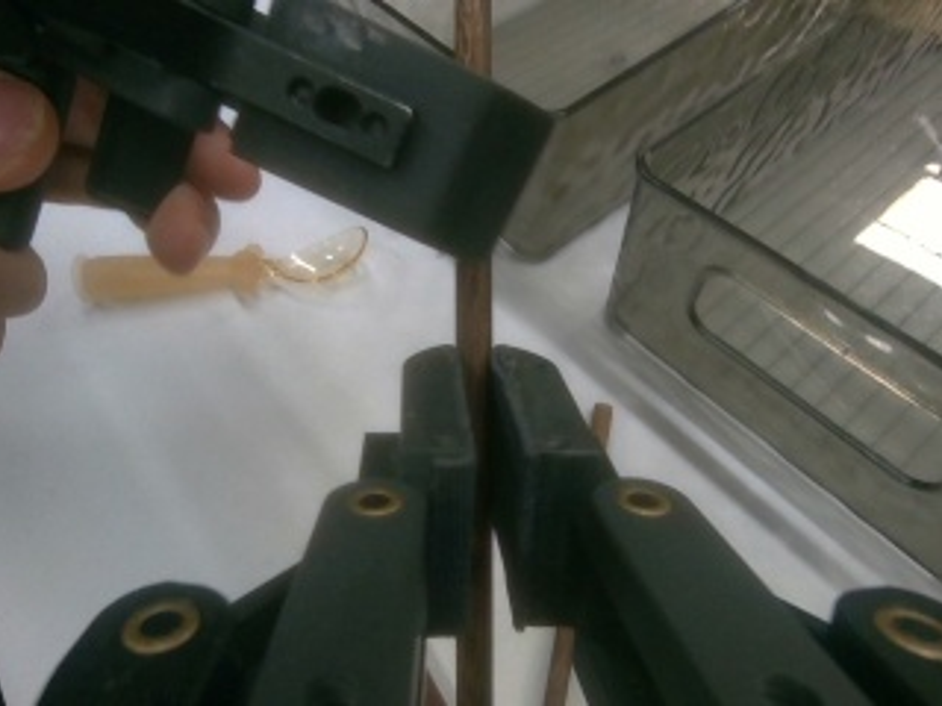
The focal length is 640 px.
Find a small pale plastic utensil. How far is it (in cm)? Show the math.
Location: (122, 277)
Endpoints: (81, 287), (359, 255)
Apparent size = √((359 - 81)² + (287 - 255)²) = 280 px
Real size ≈ 11.9 cm
Depth = focal length × real size / apparent size = 640 × 11.9 / 280 = 27.2 cm
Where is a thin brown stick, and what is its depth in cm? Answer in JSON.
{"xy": [554, 669], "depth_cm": 19.0}
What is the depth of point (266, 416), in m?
0.245
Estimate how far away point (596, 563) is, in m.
0.064
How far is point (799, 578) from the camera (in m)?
0.197
